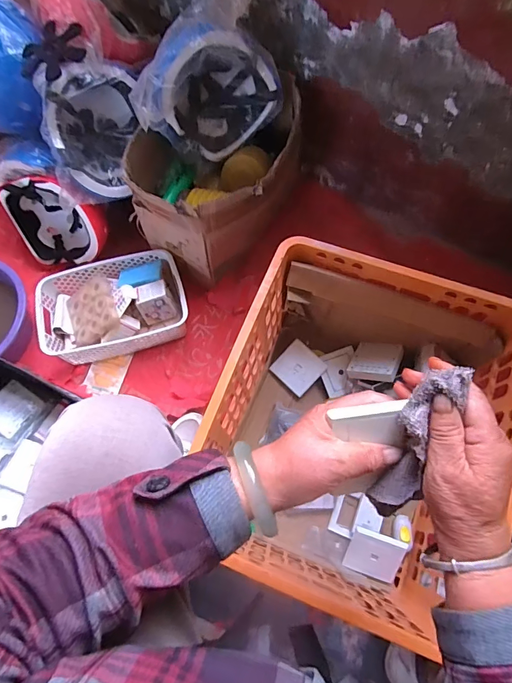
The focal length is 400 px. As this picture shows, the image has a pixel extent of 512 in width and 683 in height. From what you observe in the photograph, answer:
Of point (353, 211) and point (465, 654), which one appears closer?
point (465, 654)

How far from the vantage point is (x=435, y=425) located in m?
0.29

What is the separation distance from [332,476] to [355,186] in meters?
0.85

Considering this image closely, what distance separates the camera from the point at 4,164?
804mm

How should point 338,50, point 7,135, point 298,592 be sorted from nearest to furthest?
point 298,592
point 338,50
point 7,135

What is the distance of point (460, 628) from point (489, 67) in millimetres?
749

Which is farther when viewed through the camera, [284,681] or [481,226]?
[481,226]

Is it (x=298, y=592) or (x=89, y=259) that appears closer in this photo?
(x=298, y=592)

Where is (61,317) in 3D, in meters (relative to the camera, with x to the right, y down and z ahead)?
(-0.424, -0.052, 0.872)

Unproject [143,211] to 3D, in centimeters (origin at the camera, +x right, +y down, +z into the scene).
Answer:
(-22.8, -26.2, 81.1)

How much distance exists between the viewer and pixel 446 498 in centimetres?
27.2

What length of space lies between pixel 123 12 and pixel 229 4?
1.271ft

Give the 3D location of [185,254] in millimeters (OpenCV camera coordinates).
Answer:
(-146, -180, 835)

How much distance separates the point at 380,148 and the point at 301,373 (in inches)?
20.41

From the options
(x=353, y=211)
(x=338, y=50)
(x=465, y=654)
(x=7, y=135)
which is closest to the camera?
(x=465, y=654)

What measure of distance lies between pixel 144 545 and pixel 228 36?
71.3cm

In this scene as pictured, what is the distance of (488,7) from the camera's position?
22.47 inches

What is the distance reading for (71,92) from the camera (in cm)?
71.8

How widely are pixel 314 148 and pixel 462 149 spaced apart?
32.7 cm

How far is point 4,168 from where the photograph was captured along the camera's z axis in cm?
81.1

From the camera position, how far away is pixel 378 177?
0.93 m

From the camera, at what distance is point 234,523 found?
291 millimetres

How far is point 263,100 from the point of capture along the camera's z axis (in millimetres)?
784
